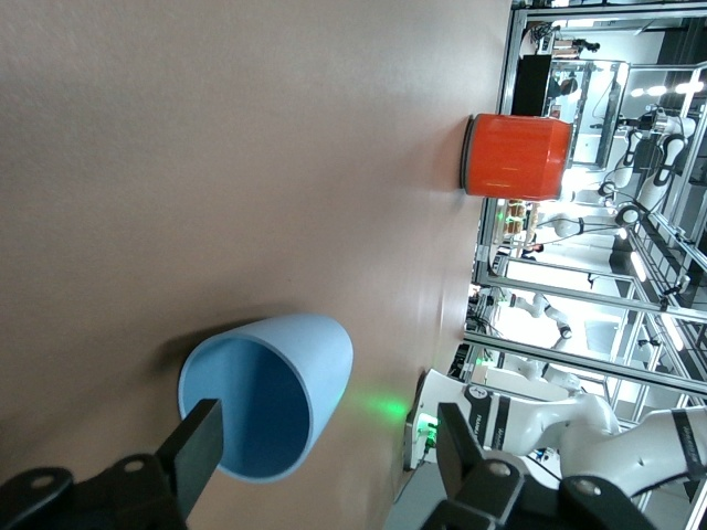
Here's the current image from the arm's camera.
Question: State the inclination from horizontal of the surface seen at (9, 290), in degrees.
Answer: 0 degrees

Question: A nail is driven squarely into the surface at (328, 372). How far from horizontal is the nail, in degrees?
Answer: 62 degrees

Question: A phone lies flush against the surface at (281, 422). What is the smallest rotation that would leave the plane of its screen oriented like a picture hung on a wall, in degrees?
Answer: 2 degrees

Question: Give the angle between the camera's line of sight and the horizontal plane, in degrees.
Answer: 21 degrees

